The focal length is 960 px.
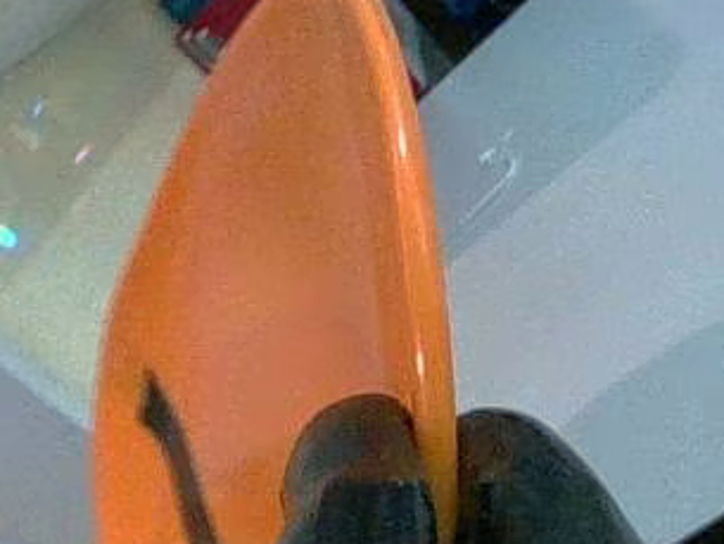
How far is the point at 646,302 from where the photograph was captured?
369mm

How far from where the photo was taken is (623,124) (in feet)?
1.67

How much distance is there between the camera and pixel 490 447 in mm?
81

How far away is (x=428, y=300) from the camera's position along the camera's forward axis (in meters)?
0.09

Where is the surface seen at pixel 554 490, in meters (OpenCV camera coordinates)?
(0.015, 0.017, 0.074)

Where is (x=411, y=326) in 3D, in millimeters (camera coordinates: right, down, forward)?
(5, 5, 89)

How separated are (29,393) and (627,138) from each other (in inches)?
12.77

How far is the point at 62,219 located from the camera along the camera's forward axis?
0.61 m

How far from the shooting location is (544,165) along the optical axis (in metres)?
0.56

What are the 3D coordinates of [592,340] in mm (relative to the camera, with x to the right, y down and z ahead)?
(91, 28, 380)

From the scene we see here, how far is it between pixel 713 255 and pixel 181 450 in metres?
0.23

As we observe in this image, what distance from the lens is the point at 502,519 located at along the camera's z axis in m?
0.07

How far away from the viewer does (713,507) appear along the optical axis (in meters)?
0.27

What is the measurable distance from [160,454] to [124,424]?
0.081 ft

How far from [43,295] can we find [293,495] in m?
0.49

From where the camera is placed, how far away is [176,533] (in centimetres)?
21.0
